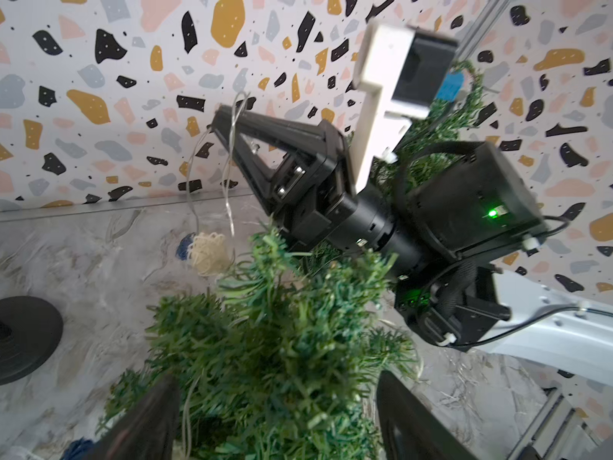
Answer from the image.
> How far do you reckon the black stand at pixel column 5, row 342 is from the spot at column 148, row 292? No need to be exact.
Around 18 cm.
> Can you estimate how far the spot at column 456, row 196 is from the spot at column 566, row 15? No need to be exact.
Around 70 cm.
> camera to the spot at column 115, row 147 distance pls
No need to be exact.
Around 44 cm.
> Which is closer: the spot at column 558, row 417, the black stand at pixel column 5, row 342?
The black stand at pixel column 5, row 342.
